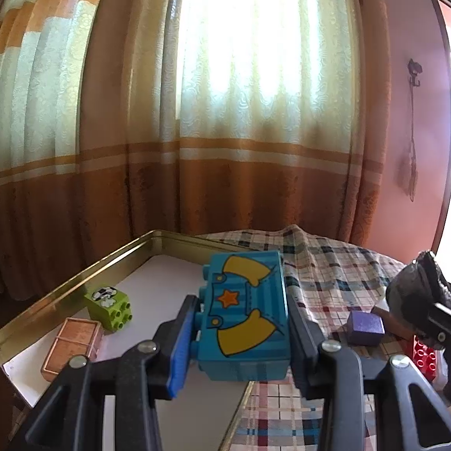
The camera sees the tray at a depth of 19.4 cm.
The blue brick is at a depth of 9.9 cm.
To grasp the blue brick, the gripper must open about 4.2 cm.
